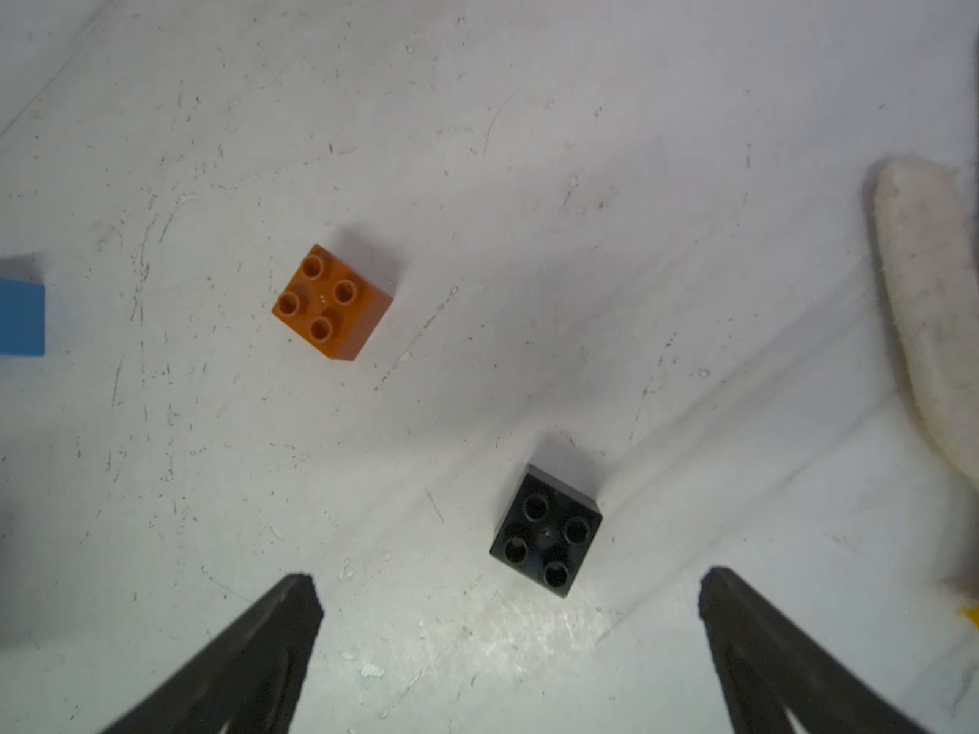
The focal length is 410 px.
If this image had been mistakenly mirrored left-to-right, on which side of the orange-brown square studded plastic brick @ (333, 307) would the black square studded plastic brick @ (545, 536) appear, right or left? left
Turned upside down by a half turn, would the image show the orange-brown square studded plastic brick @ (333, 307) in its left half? no
